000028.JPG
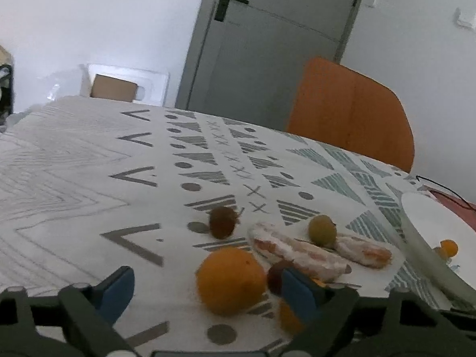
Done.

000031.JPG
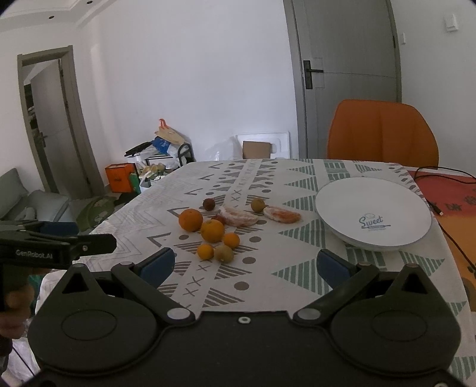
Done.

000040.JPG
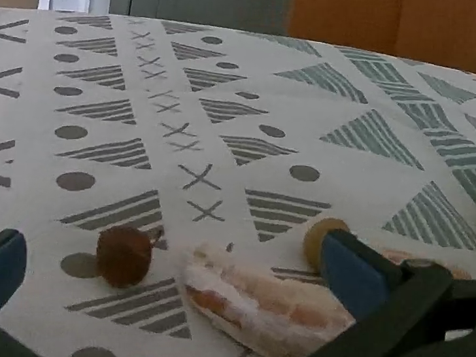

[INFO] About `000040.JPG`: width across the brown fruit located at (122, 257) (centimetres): 2.2
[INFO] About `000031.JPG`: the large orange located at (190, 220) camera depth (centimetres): 36.7
